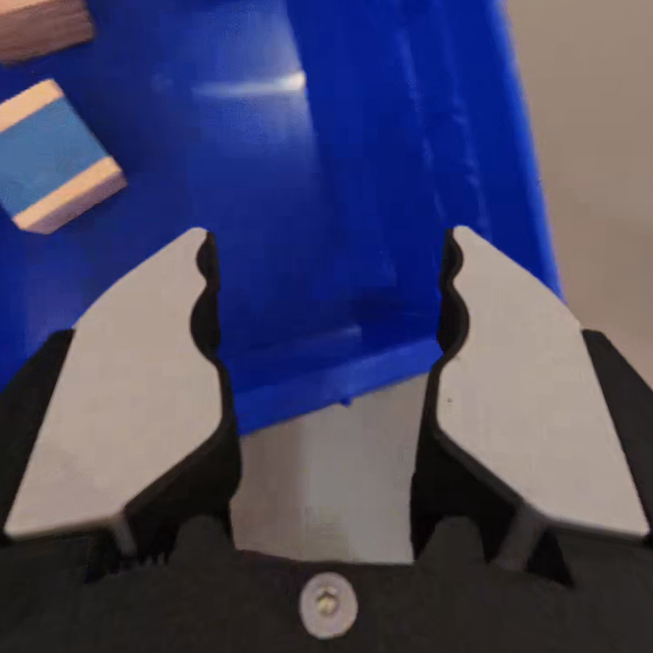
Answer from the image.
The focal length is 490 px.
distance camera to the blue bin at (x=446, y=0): 6.4 in
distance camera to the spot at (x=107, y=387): 3.2 in
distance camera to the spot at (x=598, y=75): 11.1 in
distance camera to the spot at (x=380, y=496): 10.8 in
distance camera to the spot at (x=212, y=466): 2.9 in
